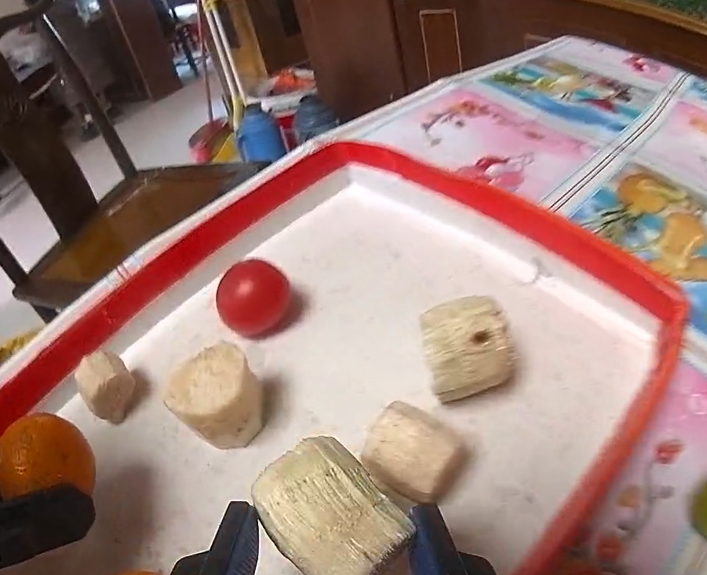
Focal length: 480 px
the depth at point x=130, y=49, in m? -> ~2.914 meters
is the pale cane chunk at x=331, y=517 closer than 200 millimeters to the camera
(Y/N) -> Y
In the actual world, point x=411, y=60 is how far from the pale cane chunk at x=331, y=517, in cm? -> ~139.7 centimeters
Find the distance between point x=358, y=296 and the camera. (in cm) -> ~21.1 centimeters
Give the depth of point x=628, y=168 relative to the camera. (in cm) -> ~26.9 centimeters
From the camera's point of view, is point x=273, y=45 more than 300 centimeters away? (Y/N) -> N
